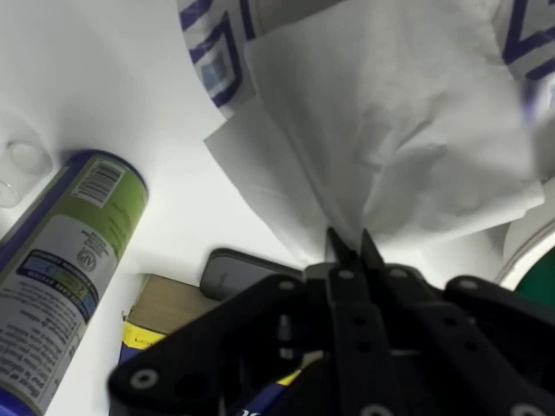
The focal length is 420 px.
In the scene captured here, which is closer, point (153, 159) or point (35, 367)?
point (35, 367)

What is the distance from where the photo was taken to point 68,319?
0.170 meters

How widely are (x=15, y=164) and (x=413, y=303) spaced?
8.70 inches

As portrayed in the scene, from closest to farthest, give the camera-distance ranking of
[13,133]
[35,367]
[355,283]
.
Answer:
[355,283]
[35,367]
[13,133]

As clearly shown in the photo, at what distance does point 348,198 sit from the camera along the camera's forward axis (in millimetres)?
158

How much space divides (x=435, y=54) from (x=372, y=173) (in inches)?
2.07

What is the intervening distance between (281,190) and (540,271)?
0.477ft

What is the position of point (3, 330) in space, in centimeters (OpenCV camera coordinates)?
(-9.7, 4.4, 14.9)

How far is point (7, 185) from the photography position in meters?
0.217

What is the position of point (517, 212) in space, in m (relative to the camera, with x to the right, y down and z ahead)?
(0.094, 0.002, 0.168)

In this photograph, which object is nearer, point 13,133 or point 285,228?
point 285,228

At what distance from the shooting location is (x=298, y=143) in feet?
0.530

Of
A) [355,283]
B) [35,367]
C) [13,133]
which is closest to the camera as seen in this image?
[355,283]

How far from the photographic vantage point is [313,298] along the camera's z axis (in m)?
0.124

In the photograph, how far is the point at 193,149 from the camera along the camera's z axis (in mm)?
234

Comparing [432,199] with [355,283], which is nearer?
[355,283]

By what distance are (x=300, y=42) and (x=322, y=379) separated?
0.410 feet

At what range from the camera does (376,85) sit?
0.162m

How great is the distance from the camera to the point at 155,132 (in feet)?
0.750

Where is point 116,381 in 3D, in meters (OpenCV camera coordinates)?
(-0.031, 0.034, 0.082)

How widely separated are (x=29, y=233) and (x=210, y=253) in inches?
4.79

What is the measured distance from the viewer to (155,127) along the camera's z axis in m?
0.227

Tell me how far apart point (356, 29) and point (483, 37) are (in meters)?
0.048
